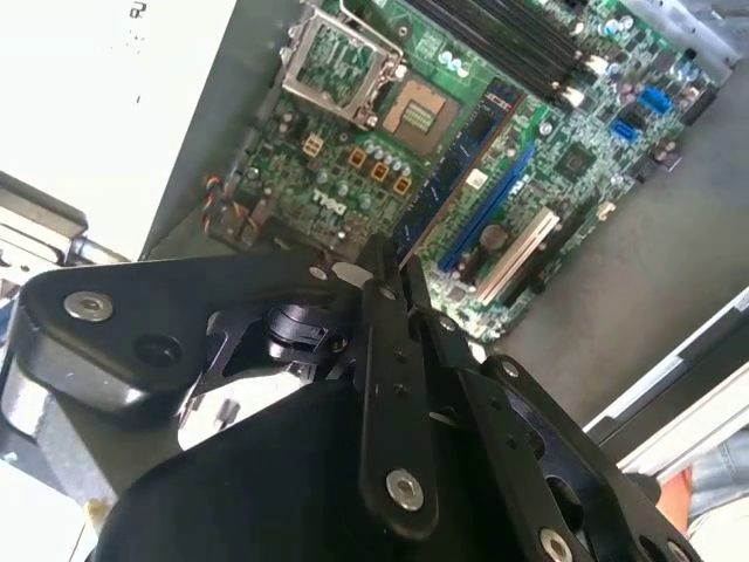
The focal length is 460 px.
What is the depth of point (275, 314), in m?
0.11
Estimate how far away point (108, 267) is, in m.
0.08
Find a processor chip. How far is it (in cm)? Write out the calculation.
Location: (423, 114)
Edges: (404, 145), (436, 89)
Apparent size = √((436 − 404)² + (145 − 89)²) = 64 px
Real size ≈ 4.1 cm
Depth = focal length × real size / apparent size = 460 × 4.1 / 64 = 29.5 cm
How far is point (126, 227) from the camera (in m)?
0.20
